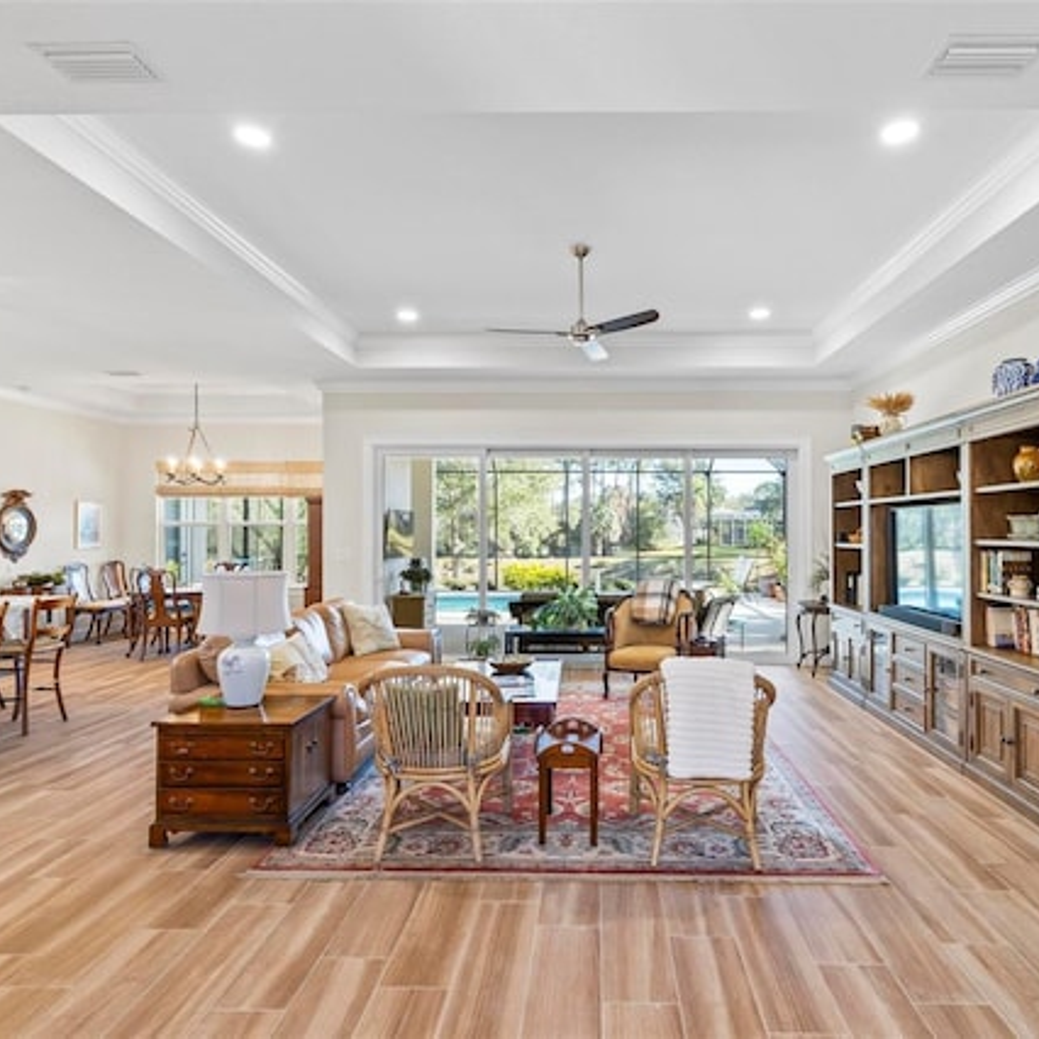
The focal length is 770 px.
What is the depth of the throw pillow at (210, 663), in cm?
433.8
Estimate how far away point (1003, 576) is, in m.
4.539
